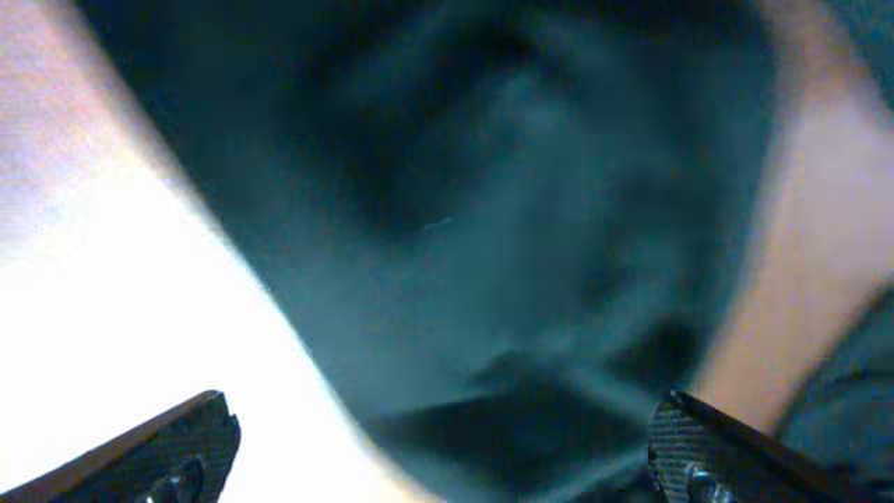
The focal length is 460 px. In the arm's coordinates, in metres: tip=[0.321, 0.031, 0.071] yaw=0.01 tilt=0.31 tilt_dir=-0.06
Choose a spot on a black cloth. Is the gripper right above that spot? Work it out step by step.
Black cloth: at (472, 162)
Spot straight below the gripper: (376, 253)
Error right in the image ≈ 0.036 m
Error up in the image ≈ 0.031 m
Image right, in the arm's axes = (cos(yaw), sin(yaw)) = (cos(0.01), sin(0.01)) = (1.000, 0.010)
Image up, in the arm's axes = (-sin(yaw), cos(yaw)) = (-0.010, 1.000)
Move = error right × image right + error up × image up = 0.036 × (1.000, 0.010) + 0.031 × (-0.010, 1.000) = (0.036, 0.031) m
Target = tip + move = (0.321, 0.031) + (0.036, 0.031) = (0.357, 0.062) m
Length of the move = √(0.036² + 0.031²) = 0.048 m
Lined up (within 0.02 m)? 0.048 ≥ 0.02, so no
